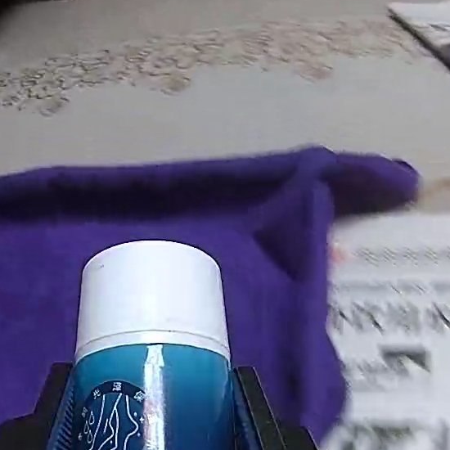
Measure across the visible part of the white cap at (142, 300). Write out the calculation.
Real size ≈ 3.1 cm
Edges: (80, 301), (222, 300)
Apparent size = √((222 - 80)² + (301 - 300)²) = 142 px
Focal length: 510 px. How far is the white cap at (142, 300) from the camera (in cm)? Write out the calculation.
Depth = focal length · real size / apparent size = 510 · 3.1 / 142 = 11.1 cm
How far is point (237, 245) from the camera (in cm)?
26.0
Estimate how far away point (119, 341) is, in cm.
9.7
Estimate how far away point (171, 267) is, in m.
0.10
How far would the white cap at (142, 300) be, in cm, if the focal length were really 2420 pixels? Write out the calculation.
Depth = focal length · real size / apparent size = 2420 · 3.1 / 142 = 52.8 cm
